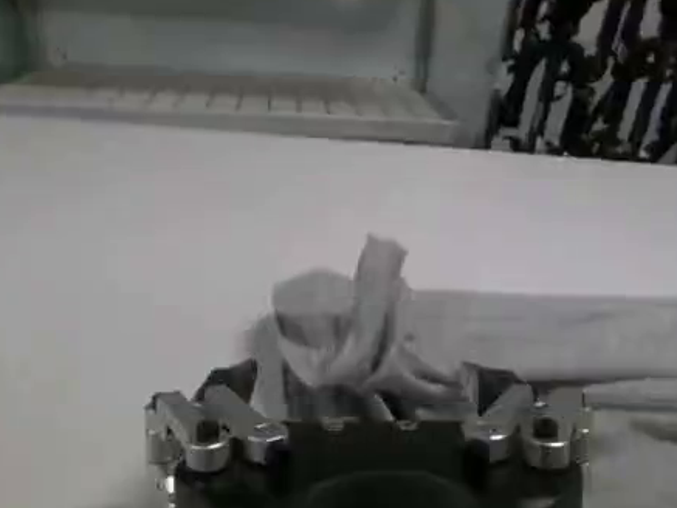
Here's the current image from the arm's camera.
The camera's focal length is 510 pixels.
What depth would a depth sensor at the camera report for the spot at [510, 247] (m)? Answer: 0.401 meters.
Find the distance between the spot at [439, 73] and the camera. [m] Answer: 1.122 meters.
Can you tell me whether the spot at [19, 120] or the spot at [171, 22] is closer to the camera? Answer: The spot at [19, 120].
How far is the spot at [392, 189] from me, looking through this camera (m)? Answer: 0.487 meters.
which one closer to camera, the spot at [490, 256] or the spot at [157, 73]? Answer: The spot at [490, 256].
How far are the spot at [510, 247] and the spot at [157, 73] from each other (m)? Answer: 1.055 meters.
